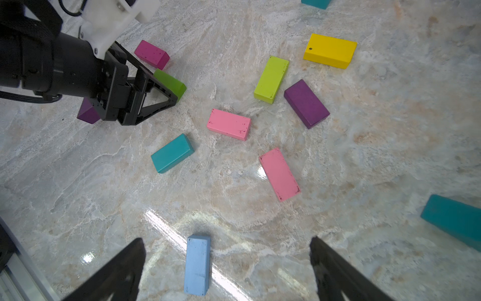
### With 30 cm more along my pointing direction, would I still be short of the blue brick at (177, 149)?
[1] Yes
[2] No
[2] No

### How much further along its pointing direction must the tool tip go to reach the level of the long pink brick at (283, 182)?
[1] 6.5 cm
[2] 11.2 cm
[2] 11.2 cm

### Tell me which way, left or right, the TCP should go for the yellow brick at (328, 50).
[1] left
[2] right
[2] right

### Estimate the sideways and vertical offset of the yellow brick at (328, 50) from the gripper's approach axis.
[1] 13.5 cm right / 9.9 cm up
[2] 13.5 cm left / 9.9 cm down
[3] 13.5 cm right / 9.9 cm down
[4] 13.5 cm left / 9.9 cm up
[1] 13.5 cm right / 9.9 cm up

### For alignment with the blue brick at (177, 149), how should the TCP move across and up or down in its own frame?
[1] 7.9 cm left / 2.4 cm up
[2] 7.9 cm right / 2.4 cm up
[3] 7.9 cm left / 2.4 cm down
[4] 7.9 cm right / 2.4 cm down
[3] 7.9 cm left / 2.4 cm down

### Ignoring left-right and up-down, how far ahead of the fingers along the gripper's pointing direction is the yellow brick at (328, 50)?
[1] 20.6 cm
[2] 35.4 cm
[1] 20.6 cm

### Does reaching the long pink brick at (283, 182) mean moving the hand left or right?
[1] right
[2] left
[1] right

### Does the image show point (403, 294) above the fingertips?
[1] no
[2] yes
[1] no

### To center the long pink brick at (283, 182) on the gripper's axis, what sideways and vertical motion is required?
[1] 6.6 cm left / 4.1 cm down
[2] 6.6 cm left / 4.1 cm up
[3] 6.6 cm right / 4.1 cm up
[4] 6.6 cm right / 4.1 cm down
[4] 6.6 cm right / 4.1 cm down

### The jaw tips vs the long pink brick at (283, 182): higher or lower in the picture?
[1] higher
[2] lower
[2] lower

